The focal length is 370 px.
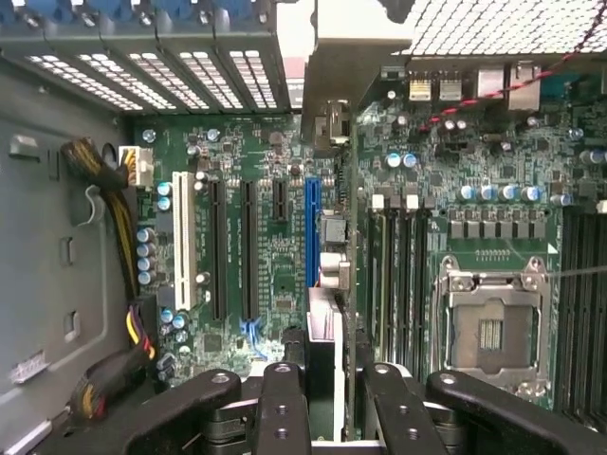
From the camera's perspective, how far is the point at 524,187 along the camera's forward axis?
0.771 ft

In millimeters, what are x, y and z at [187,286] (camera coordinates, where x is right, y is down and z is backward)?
(-71, 34, -231)

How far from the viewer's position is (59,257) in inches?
7.12

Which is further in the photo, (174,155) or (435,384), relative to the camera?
(174,155)

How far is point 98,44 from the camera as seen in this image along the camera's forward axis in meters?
0.135

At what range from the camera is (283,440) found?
7.2 centimetres

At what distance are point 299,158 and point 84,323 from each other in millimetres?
155

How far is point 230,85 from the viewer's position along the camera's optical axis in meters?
0.184

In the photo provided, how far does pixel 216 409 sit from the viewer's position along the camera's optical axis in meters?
0.094

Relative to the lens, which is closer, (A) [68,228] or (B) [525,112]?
(A) [68,228]

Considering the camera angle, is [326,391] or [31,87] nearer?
[326,391]

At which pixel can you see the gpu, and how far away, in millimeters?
(327,323), 128 millimeters

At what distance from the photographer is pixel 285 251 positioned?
24.2 cm

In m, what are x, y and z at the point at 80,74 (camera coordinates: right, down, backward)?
(-0.099, -0.070, -0.164)

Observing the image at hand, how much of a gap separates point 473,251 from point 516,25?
0.129 metres

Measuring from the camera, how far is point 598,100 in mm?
228

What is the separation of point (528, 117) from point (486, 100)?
0.032m

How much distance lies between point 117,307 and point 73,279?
47mm

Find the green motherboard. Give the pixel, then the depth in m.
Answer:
[266,266], 0.243 m
